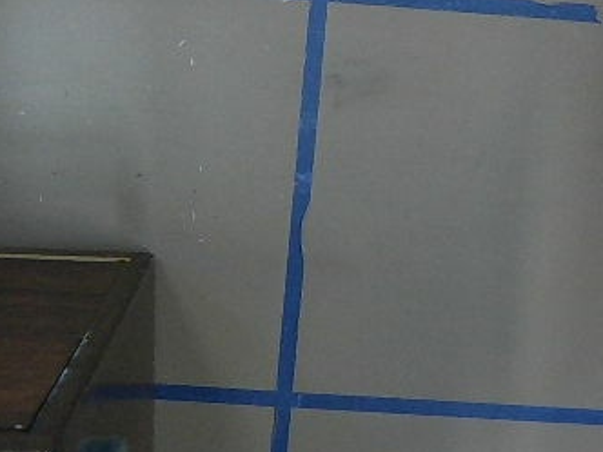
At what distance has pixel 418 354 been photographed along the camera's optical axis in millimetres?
505

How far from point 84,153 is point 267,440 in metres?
0.20

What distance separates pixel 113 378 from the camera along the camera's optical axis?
0.38 m

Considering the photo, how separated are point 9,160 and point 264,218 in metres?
0.14

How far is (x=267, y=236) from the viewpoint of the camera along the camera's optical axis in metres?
0.48

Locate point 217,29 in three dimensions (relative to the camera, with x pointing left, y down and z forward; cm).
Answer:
(4.6, -10.6, 45.1)

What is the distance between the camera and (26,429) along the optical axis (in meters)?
0.30

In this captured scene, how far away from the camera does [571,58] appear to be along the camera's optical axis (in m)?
0.46

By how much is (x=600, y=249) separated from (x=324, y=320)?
6.50 inches

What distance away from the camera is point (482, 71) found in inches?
18.10

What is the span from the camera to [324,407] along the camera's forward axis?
1.682 ft

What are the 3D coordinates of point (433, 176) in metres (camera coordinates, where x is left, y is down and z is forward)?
(-0.075, -0.028, 0.476)

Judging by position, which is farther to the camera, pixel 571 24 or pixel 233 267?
pixel 233 267

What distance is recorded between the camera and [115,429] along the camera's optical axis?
0.39m

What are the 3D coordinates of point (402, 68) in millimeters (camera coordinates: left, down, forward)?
(-56, -87, 459)

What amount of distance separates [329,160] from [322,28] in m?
0.07

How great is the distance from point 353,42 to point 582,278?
0.19 meters

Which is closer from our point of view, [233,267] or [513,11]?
[513,11]

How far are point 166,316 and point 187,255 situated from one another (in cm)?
3.9

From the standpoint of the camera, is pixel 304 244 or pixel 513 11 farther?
pixel 304 244

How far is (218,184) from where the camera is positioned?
0.47 meters
